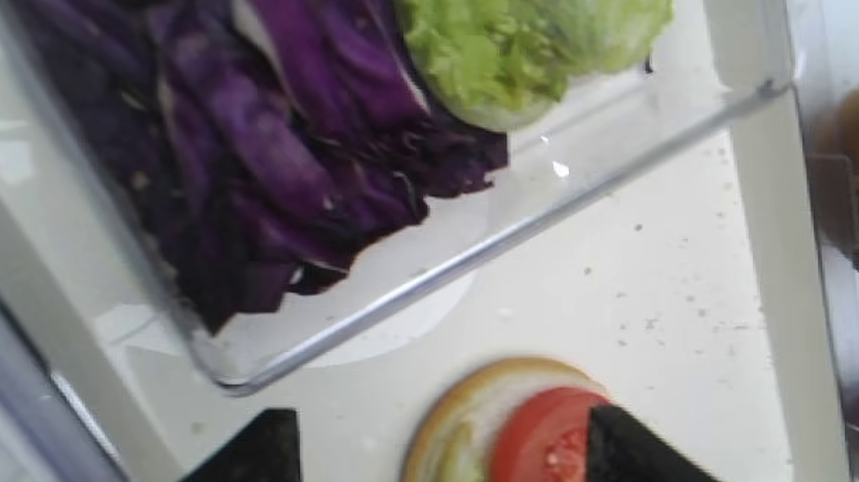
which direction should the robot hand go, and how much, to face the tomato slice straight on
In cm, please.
Right 3.2 centimetres, down 6.3 centimetres
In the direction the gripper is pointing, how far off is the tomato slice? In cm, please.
Approx. 8.7 centimetres
